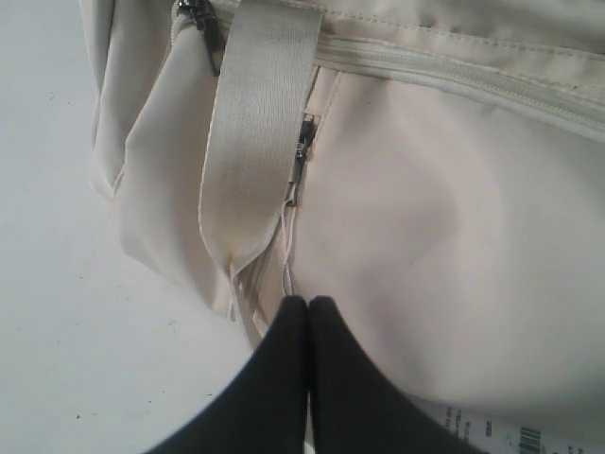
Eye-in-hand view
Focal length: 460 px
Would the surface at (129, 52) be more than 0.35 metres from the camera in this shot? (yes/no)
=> No.
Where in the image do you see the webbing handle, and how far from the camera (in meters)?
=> (256, 123), 0.20 metres
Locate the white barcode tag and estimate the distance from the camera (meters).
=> (501, 431), 0.19 metres
